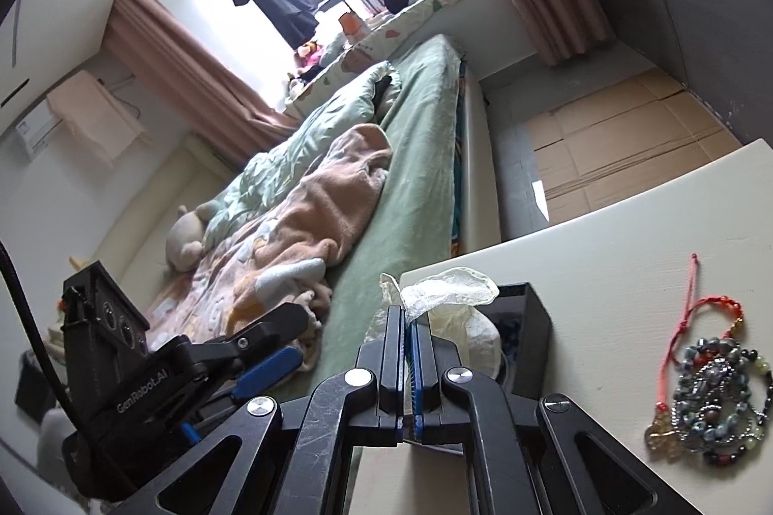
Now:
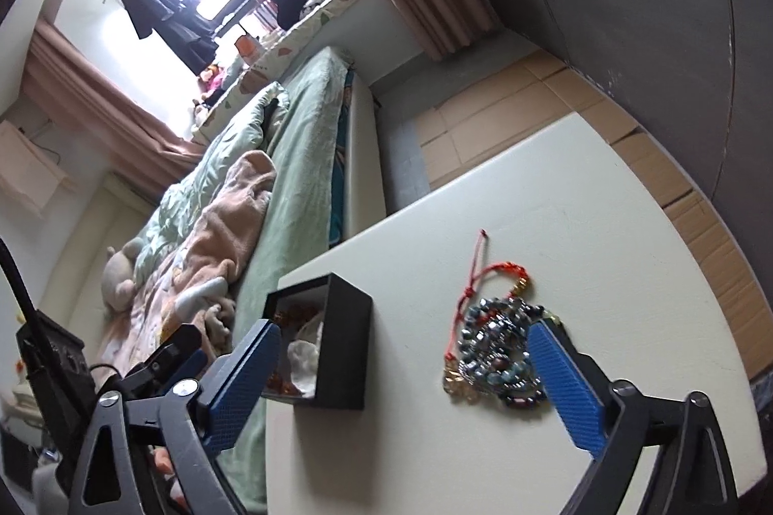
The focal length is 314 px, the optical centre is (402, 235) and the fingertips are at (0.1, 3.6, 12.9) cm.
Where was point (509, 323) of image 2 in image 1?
[730, 368]
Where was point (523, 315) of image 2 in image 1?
[746, 360]
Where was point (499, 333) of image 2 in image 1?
[719, 380]
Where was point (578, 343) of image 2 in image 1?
out of view
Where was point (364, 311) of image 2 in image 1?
[545, 336]
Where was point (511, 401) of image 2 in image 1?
[716, 459]
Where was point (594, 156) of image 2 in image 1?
out of view
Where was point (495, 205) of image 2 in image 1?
[684, 229]
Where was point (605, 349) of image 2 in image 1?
out of view
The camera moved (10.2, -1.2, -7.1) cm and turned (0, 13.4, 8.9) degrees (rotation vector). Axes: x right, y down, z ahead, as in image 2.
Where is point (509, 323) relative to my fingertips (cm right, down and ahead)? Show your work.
Match in image 1: (730, 368)
Lens distortion: too large to triangulate
Depth by eye ~ 20.7 cm
Right of the camera ~ 7.5 cm
Down from the camera ~ 6.2 cm
From the fingertips = (right, down, depth) - fingertips = (7.5, 6.2, 20.7) - (0.1, 3.6, 12.9) = (7.4, 2.6, 7.8) cm
Between the fingers? no
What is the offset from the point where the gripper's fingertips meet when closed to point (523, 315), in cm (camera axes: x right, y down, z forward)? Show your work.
Match in image 1: (746, 360)
Lens distortion: too large to triangulate
Depth by eye ~ 20.4 cm
Right of the camera ~ 8.5 cm
Down from the camera ~ 5.6 cm
From the fingertips = (right, down, depth) - fingertips = (8.5, 5.6, 20.4) - (0.1, 3.6, 12.9) = (8.4, 2.0, 7.5) cm
Between the fingers? no
